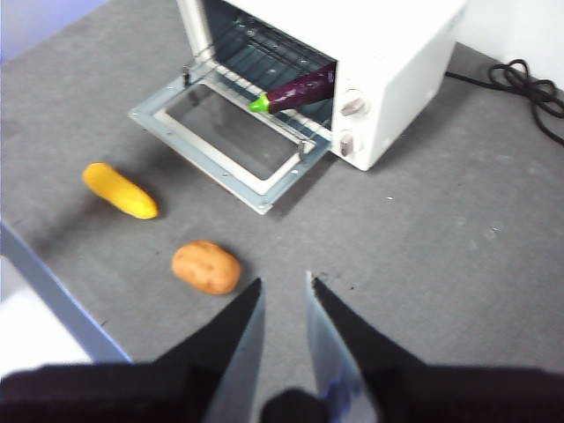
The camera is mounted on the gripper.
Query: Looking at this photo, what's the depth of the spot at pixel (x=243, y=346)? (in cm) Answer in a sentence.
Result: The spot at pixel (x=243, y=346) sits 8.9 centimetres from the camera.
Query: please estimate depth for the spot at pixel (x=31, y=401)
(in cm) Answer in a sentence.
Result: The estimated depth of the spot at pixel (x=31, y=401) from the camera is 5.2 centimetres.
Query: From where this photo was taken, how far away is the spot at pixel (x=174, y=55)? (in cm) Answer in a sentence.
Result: The estimated depth of the spot at pixel (x=174, y=55) from the camera is 75.6 centimetres.
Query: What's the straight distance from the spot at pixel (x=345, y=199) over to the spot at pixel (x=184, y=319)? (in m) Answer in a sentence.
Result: The distance of the spot at pixel (x=345, y=199) from the spot at pixel (x=184, y=319) is about 0.285 metres.
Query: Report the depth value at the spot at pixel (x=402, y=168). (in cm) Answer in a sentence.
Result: The distance between the lens and the spot at pixel (x=402, y=168) is 62.4 centimetres.
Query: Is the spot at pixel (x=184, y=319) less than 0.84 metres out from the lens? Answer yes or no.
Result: Yes
